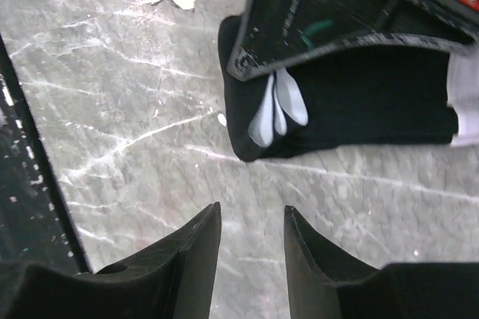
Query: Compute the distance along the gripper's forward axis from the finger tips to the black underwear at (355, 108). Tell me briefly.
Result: 67 mm along the approach axis.
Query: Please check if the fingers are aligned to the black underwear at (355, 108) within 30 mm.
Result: No
